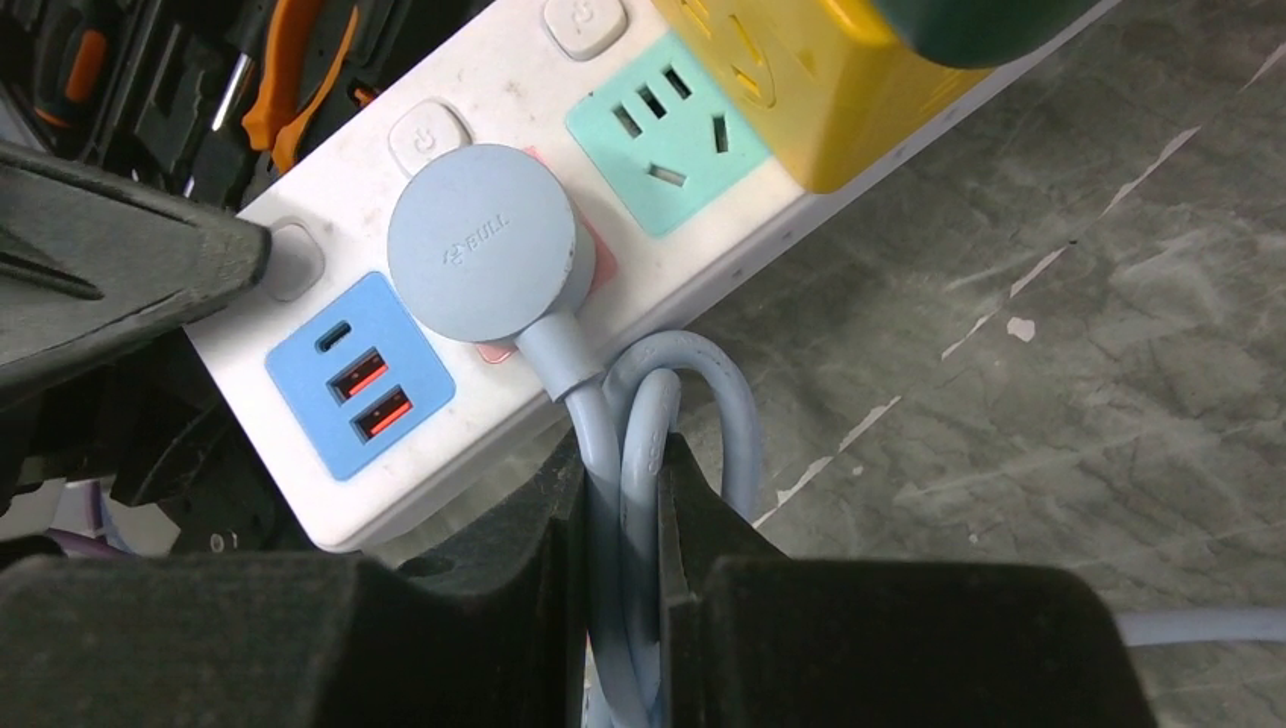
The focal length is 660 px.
Question: What's the distance from my viewpoint to the plug seen at (489, 235)?
Answer: Close to 114 mm.

Question: Which has more distance from the camera: the socket seen at (658, 128) or the yellow cube adapter seen at (833, 90)?
Answer: The socket is further.

Question: Measured side to side, is the plug seen at (489, 235) larger than 70 mm?
Answer: no

